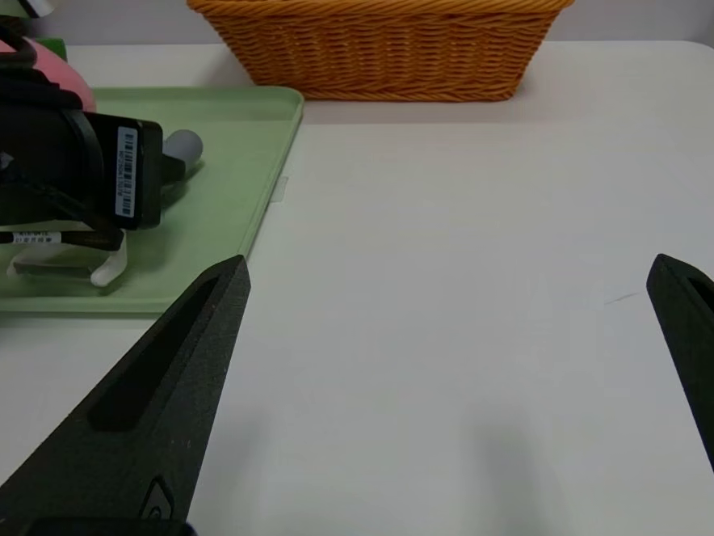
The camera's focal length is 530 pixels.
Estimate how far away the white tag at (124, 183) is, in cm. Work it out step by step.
Physical size ≈ 4.1 cm
Edge pixels: (123, 216), (127, 127)
Apparent size = √((127 - 123)² + (216 - 127)²) = 89 px
Distance from the camera = focal length × physical size / apparent size = 530 × 4.1 / 89 = 24.4 cm
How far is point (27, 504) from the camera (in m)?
0.060
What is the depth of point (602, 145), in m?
0.387
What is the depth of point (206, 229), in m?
0.312
